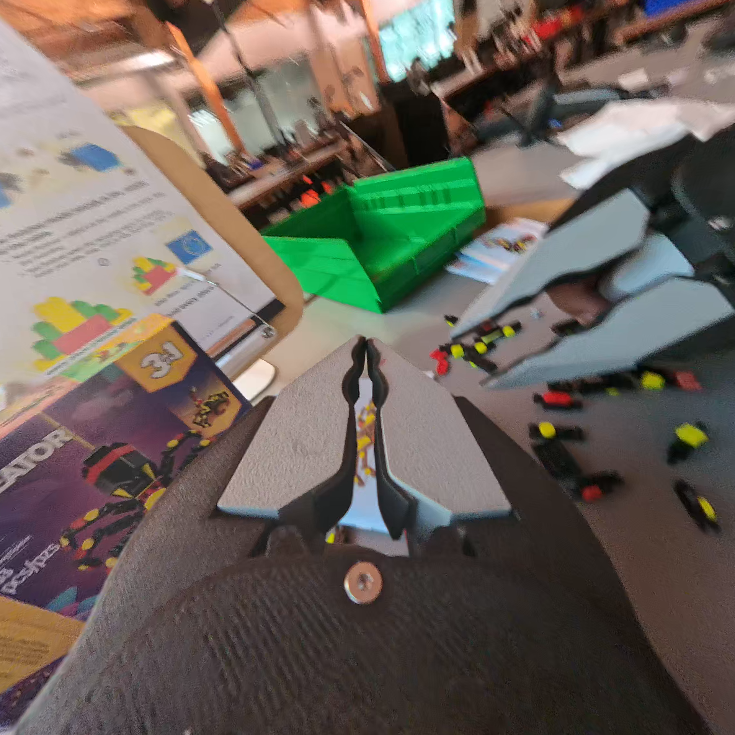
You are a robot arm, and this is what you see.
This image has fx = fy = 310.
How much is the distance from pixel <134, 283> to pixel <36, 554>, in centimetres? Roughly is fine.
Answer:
19 centimetres
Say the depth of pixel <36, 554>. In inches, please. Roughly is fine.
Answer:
6 inches
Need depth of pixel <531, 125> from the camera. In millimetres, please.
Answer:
568 millimetres
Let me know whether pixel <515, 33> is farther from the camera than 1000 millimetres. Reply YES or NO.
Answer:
YES
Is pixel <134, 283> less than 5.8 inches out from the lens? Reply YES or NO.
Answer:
NO
